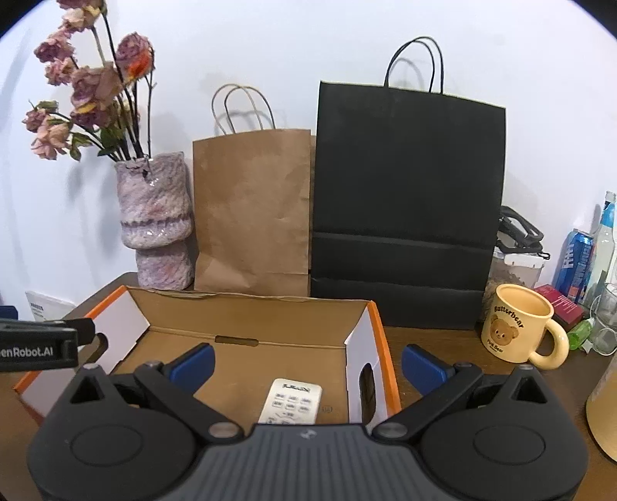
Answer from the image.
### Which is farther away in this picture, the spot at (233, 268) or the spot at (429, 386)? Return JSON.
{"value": "spot at (233, 268)"}

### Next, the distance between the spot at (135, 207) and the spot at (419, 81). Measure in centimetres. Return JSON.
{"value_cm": 48.8}

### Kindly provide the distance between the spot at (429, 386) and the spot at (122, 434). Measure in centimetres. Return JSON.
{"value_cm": 10.4}

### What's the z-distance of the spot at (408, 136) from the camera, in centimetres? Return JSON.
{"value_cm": 30.3}

